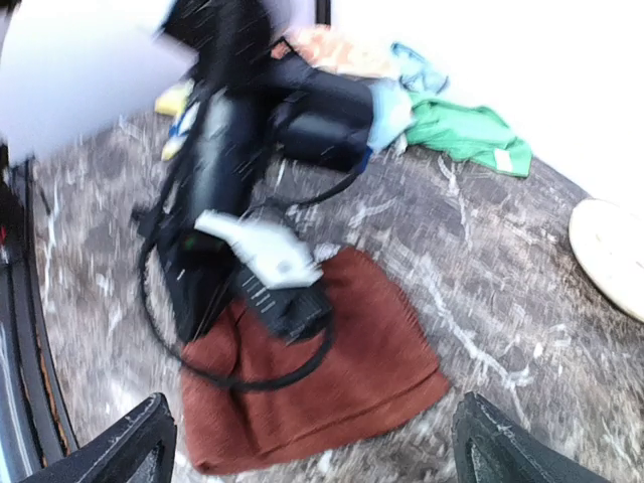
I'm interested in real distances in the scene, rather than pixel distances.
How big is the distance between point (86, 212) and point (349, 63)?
43.0 cm

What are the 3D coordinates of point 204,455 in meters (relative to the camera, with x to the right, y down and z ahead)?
(-0.064, 0.126, 0.170)

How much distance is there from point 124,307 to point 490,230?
16.05 inches

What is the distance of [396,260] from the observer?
0.342 meters

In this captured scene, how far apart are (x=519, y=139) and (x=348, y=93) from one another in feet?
1.451

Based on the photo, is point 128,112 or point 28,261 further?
point 128,112

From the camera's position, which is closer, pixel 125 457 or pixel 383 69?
pixel 125 457

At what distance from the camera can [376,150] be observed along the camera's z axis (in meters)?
0.457

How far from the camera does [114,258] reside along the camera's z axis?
1.128ft

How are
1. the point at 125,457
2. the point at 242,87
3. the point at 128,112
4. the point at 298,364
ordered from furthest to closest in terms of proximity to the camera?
the point at 128,112, the point at 298,364, the point at 242,87, the point at 125,457

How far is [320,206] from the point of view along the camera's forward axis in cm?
39.5

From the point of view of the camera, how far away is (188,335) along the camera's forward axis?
23.9 cm

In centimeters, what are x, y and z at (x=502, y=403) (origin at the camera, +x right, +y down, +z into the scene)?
(16.0, 13.5, 23.8)

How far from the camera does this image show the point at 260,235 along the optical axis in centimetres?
20.6

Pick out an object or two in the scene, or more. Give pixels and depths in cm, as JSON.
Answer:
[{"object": "towel", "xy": [352, 372], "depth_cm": 25.1}]

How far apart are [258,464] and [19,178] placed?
620 millimetres

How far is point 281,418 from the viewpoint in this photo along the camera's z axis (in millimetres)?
225

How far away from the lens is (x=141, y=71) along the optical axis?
1.908 feet
